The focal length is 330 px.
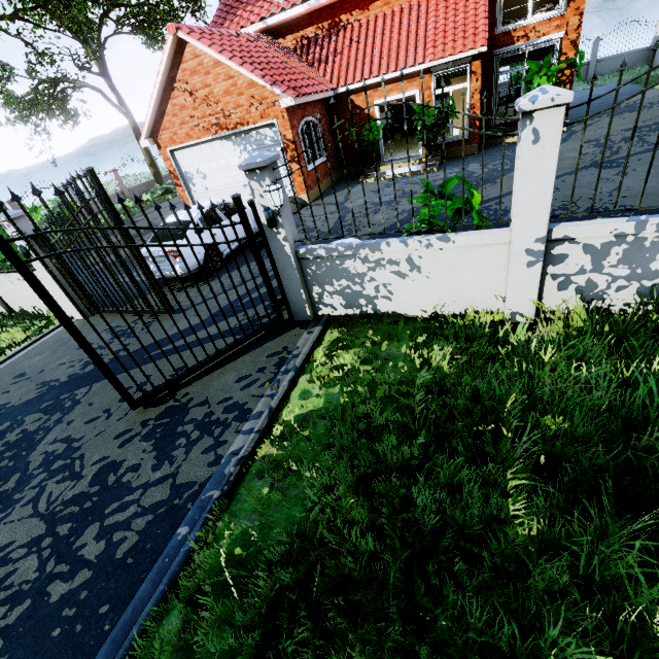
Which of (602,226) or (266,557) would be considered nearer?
(266,557)

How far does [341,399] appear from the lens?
4105 millimetres

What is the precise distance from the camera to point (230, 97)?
11.2m

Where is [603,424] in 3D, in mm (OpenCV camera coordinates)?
(2474, 859, 2971)

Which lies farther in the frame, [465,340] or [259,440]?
[465,340]

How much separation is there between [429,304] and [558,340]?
1.66 metres

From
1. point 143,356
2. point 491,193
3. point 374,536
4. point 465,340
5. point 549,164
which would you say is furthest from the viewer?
point 491,193

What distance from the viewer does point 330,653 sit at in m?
2.10

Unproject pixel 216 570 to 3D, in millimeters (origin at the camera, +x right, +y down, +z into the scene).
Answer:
(-964, 2065, 2818)

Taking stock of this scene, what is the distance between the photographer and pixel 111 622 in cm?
267

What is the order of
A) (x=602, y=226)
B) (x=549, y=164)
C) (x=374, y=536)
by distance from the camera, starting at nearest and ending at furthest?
(x=374, y=536), (x=549, y=164), (x=602, y=226)

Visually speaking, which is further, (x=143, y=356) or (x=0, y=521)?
(x=143, y=356)

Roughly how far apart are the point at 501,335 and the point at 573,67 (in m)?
14.6

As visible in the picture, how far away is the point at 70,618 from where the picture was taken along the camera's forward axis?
2746 mm

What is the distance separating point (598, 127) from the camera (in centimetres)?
1216

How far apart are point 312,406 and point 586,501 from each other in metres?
2.69

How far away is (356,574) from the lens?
2.42 metres

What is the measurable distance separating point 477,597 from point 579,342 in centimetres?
274

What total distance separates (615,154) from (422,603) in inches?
477

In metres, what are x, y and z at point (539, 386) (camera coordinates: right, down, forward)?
(2.06, 0.56, 3.24)

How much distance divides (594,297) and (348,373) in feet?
10.5

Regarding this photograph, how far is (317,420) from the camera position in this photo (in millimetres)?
3871

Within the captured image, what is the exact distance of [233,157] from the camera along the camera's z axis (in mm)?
12594
